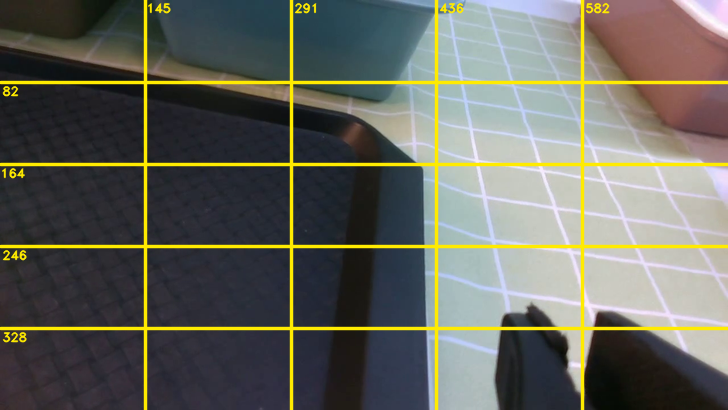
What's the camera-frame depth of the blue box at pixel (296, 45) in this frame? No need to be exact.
It's 36cm away.
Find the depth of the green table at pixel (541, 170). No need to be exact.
Around 37cm.
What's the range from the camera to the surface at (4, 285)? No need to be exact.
23cm or so.
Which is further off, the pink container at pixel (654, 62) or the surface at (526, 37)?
Looks like the surface at (526, 37).
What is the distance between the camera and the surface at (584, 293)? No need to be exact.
It's roughly 29cm from the lens.
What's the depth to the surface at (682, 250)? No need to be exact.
It's roughly 33cm from the lens.
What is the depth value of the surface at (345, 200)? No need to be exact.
Its depth is about 31cm.
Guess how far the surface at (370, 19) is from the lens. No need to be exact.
33cm.
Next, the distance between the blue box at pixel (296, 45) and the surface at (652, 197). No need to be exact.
~27cm
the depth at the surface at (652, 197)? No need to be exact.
About 36cm.
